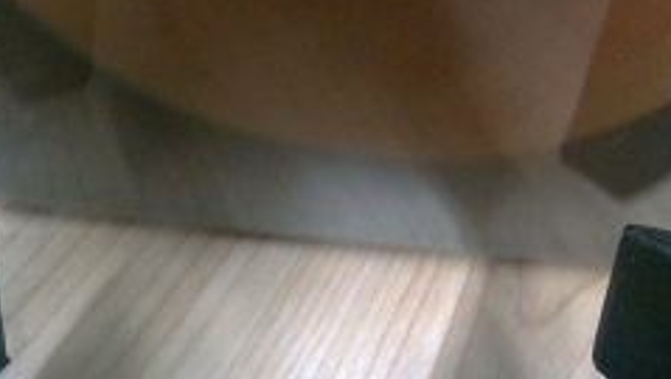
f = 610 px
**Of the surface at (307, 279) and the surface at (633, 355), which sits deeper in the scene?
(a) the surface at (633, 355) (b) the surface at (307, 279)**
b

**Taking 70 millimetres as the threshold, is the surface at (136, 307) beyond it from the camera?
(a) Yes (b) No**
a

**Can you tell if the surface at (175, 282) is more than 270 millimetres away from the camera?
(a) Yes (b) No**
b

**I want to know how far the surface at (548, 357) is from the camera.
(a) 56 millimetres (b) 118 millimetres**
b

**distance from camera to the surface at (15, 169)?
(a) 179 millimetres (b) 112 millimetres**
b

